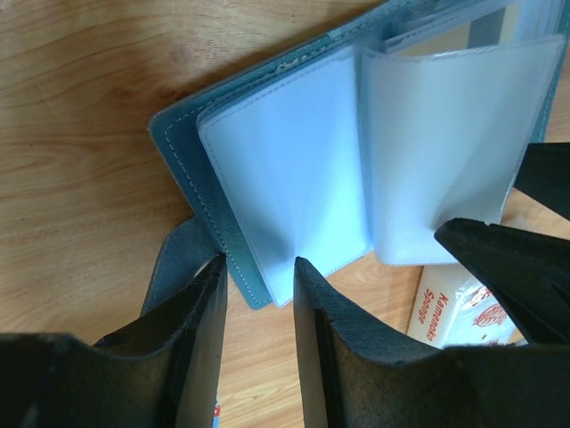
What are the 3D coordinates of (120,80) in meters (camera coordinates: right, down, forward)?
(-0.043, -0.035, 0.099)

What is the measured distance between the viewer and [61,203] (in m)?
0.11

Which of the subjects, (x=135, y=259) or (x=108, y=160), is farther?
(x=135, y=259)

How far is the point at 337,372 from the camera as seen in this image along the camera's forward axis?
0.06m

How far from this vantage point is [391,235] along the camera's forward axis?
15.5cm

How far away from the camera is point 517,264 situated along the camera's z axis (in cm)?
12.5

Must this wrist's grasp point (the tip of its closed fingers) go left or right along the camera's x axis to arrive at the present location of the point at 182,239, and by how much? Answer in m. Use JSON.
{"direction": "left", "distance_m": 0.026}

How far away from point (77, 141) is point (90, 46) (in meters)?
0.03

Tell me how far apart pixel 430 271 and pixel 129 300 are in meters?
0.15

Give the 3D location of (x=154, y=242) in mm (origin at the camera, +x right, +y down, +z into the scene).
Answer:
(-46, 10, 134)

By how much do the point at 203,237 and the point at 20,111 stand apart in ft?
0.22

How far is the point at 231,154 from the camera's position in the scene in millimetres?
114

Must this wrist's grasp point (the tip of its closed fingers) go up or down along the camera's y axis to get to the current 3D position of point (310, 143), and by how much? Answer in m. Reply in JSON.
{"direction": "up", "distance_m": 0.042}

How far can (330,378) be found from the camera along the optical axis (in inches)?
2.68

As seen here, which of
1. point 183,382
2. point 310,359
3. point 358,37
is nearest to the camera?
point 183,382

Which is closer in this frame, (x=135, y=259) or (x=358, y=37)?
(x=358, y=37)

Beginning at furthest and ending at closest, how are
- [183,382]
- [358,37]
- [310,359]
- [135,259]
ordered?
[135,259] > [358,37] > [310,359] > [183,382]

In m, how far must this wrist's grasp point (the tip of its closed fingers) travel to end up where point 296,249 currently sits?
0.01

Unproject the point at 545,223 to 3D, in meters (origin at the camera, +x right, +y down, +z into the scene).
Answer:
(0.165, 0.006, 0.252)

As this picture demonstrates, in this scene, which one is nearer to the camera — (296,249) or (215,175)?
(215,175)

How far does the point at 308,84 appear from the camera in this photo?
0.373 feet

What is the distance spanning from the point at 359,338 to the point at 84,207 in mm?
90

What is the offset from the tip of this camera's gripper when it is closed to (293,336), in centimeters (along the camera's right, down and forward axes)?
(1.4, 4.7, 6.0)

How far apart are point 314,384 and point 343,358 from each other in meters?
0.03

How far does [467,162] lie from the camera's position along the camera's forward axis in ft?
0.42

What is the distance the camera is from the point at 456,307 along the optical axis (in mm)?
203

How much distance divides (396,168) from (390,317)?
0.451ft
